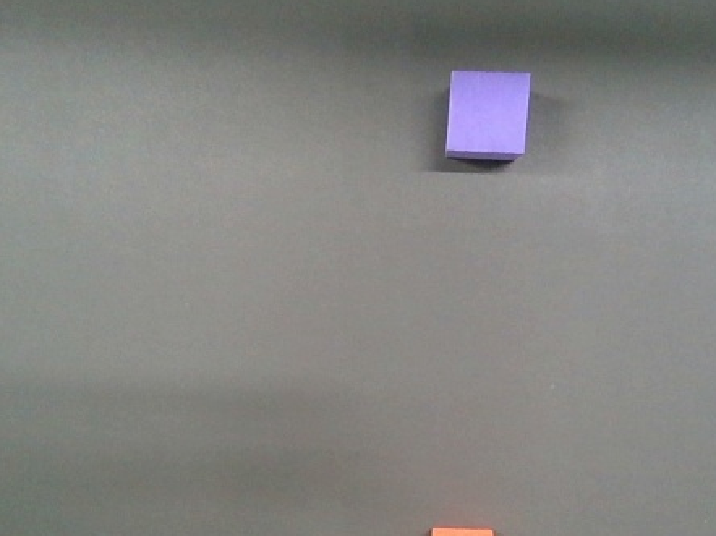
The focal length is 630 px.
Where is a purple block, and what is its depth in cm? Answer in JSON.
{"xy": [486, 101], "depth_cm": 48.8}
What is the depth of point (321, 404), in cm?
60.9
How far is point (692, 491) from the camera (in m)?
0.601
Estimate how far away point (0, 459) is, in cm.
64.7
